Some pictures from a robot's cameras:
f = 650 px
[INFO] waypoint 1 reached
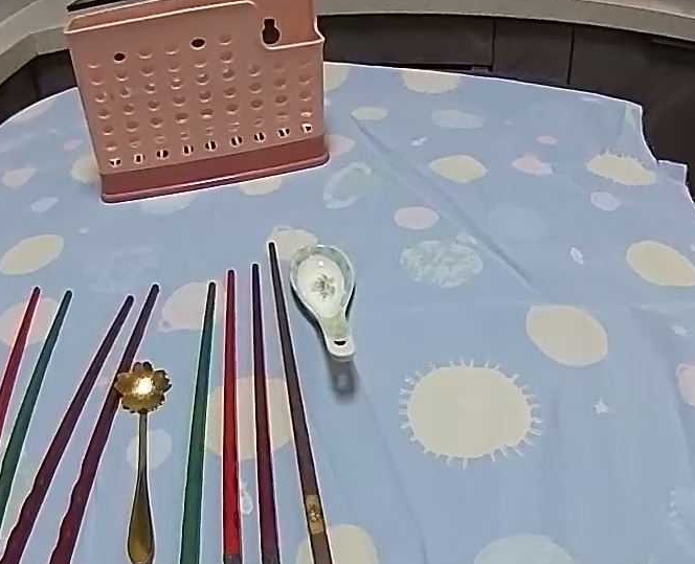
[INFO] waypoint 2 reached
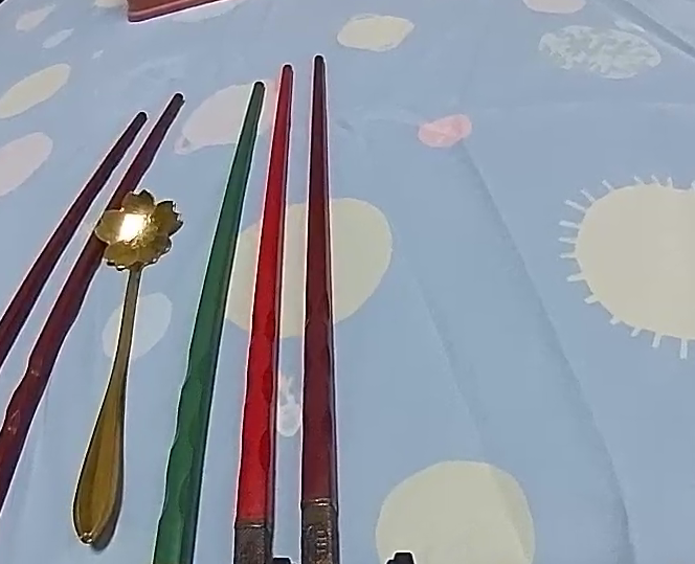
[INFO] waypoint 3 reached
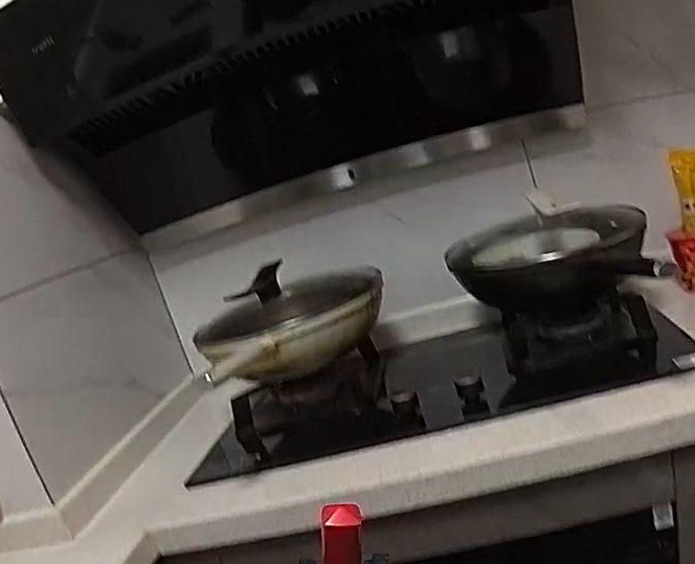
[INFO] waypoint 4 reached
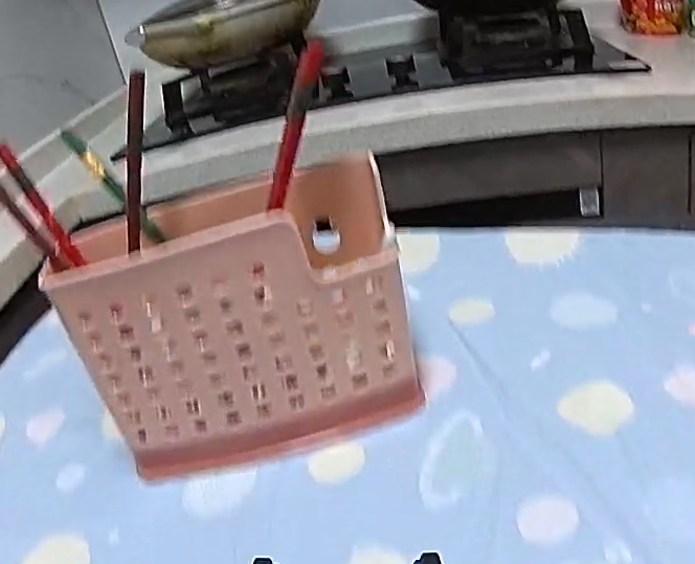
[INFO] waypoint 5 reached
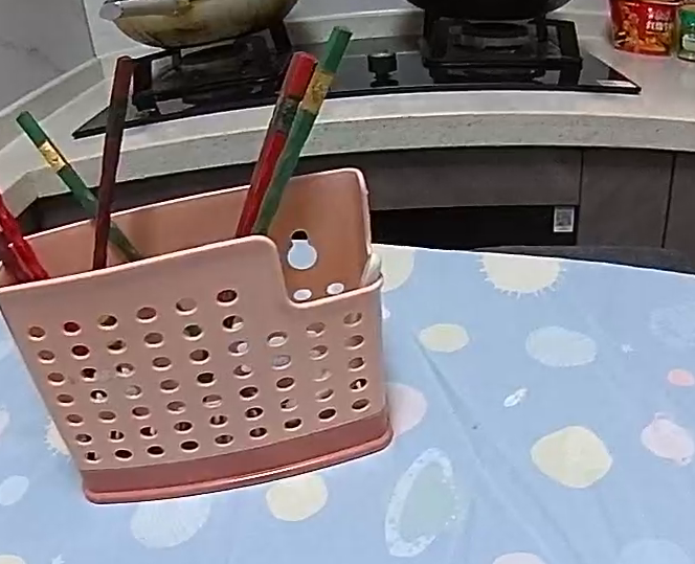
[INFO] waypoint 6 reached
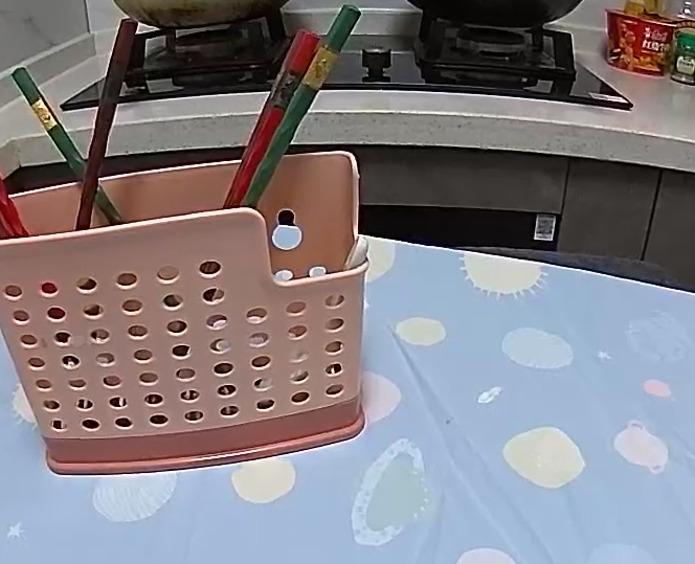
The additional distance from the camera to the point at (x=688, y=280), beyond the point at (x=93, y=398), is 19 in.
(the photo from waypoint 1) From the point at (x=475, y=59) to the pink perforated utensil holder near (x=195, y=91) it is 23 in.
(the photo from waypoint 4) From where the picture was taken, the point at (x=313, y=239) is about 15 in away.
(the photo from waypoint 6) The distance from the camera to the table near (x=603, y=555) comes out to 11 in.
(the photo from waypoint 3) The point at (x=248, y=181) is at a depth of 47 in.
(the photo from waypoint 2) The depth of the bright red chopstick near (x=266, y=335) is 7 in.
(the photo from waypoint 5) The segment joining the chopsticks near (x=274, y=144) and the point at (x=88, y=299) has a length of 4 in.
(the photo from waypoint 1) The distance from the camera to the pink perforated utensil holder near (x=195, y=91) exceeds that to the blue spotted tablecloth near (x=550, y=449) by 7 in.
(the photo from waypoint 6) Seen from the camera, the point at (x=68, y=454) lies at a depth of 13 in.
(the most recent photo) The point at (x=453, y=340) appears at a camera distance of 17 in.
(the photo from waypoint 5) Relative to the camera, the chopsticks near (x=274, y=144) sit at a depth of 12 in.
